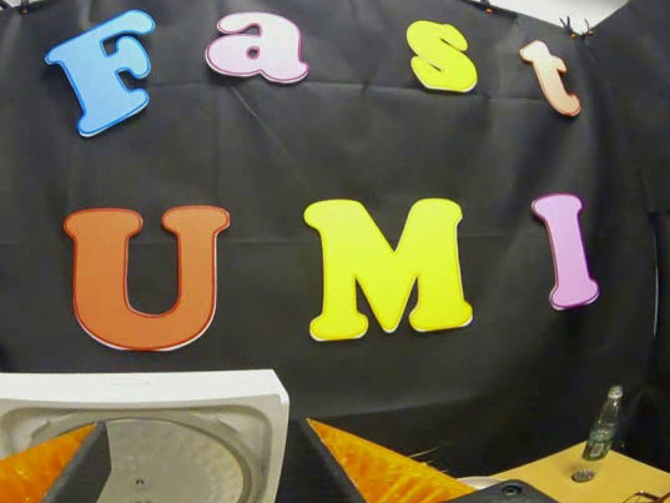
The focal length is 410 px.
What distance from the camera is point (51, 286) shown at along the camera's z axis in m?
0.602

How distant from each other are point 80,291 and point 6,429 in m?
0.515

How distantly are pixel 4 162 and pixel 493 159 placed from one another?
1.088 meters

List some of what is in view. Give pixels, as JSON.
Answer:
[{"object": "water bottle", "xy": [602, 422]}]

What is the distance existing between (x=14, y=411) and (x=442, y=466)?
33.03 inches

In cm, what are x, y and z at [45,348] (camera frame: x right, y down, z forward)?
(-52.4, 21.4, 57.5)

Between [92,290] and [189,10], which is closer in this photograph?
[92,290]

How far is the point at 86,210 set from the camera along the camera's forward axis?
64.8 cm

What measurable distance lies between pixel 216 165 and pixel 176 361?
1.423 feet

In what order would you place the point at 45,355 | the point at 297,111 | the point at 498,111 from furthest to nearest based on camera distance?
the point at 498,111
the point at 297,111
the point at 45,355

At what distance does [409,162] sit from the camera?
2.731 feet

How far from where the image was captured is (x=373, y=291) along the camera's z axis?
2.548ft

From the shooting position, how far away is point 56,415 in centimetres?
19.7

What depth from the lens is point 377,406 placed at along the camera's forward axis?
73.5cm

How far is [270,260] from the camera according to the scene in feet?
2.416

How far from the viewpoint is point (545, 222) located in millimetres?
872

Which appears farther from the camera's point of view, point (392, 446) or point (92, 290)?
point (392, 446)

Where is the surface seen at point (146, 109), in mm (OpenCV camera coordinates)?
(-369, -340, 703)
